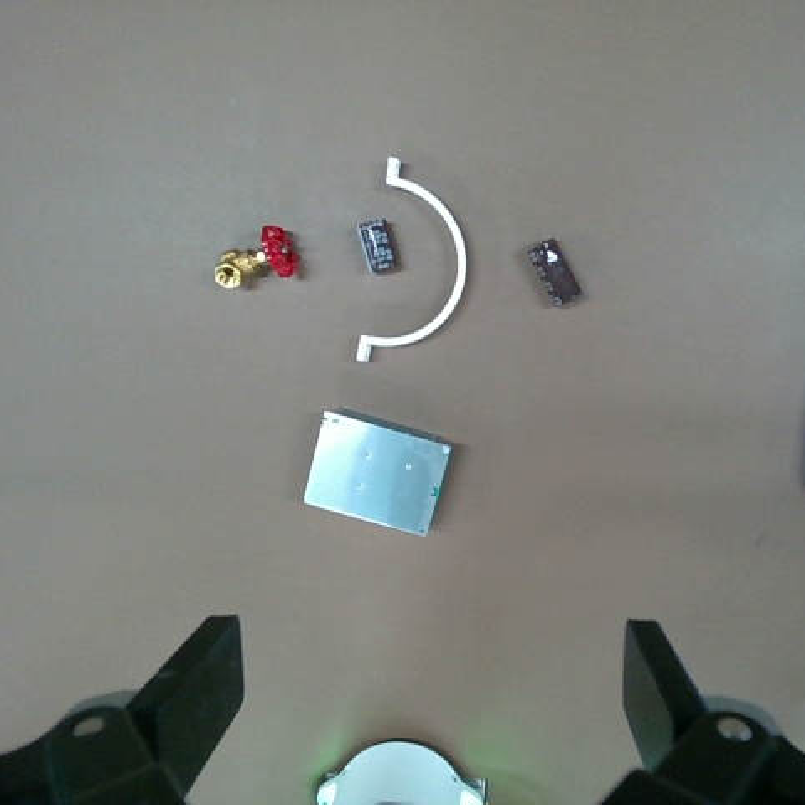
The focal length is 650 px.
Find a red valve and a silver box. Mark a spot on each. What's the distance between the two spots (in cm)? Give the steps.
Red valve: at (279, 250), depth ≈ 61.1 cm
Silver box: at (376, 468), depth ≈ 65.2 cm
Offset in the image plane ≈ 22.6 cm
Depth offset = 65.2 - 61.1 = 4.1 cm
Straight-line distance = √(offset in the image plane² + depth offset²) = √(22.6² + 4.1²) = 23.0 cm
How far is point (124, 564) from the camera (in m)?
0.711
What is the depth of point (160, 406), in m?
0.682
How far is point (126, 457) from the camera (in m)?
0.691
